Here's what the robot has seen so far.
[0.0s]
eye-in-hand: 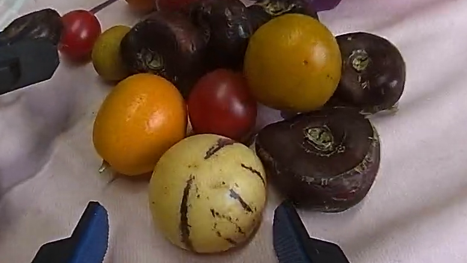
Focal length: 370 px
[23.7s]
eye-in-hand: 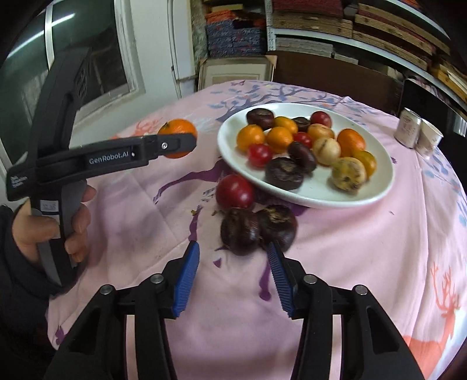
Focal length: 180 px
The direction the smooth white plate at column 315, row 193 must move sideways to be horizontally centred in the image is left.
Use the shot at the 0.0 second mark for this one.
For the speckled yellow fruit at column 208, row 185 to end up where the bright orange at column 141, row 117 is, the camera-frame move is 0.023m left, 0.020m up and 0.024m forward.
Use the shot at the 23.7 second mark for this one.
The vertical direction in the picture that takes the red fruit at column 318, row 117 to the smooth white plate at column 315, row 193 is down.
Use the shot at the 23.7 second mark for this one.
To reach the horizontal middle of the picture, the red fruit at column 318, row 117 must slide left.
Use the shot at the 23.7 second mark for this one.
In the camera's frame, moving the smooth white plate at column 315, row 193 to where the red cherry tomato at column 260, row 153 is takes 0.060m left, 0.046m up and 0.018m forward.
